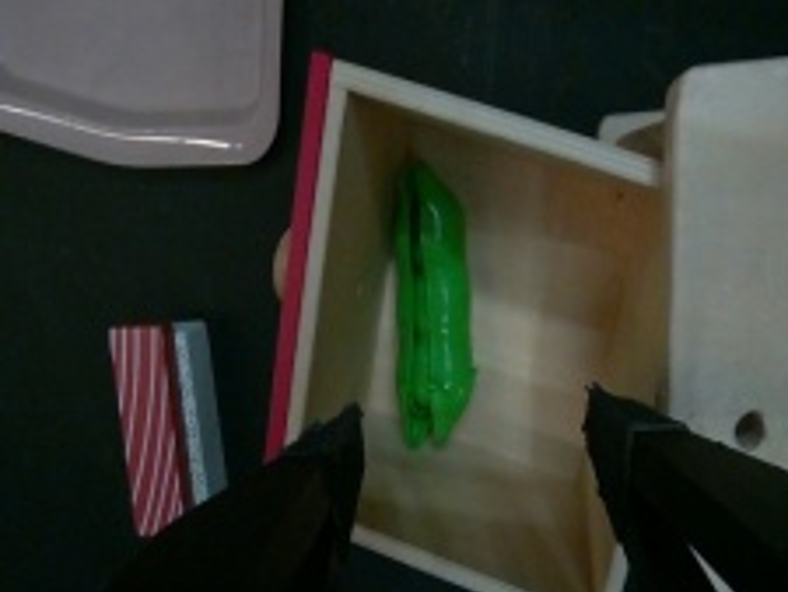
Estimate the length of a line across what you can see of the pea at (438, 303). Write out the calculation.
Actual span ≈ 3.2 cm
Edge pixels: (397, 305), (470, 302)
Apparent span = sqrt((470 - 397)^2 + (305 - 302)^2) = 73 px
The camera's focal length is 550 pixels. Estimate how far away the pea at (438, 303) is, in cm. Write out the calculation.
Depth = focal length * actual span / apparent span = 550 * 3.2 / 73 = 24.1 cm
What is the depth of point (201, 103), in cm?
24.8
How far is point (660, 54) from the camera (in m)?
0.235
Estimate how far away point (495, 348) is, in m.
0.256
